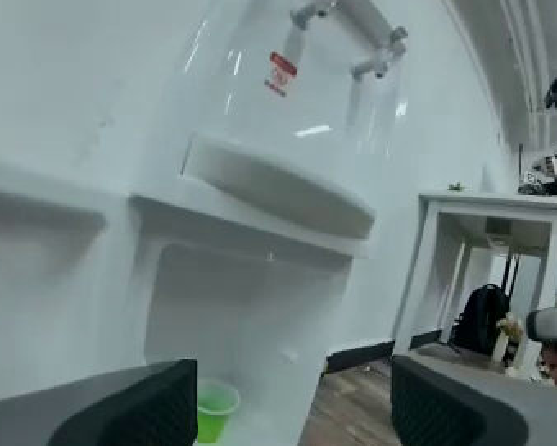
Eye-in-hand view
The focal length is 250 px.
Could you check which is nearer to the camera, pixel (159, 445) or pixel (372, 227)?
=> Pixel (159, 445).
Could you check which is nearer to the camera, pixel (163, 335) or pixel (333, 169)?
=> Pixel (333, 169).
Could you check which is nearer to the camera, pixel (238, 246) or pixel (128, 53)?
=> Pixel (238, 246).
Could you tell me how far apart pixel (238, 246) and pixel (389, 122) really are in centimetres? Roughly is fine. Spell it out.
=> Twenty-eight centimetres.
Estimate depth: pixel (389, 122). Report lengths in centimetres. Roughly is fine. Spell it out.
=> Thirty-three centimetres.
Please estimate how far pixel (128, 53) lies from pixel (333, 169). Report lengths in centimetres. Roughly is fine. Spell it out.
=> Forty-one centimetres.
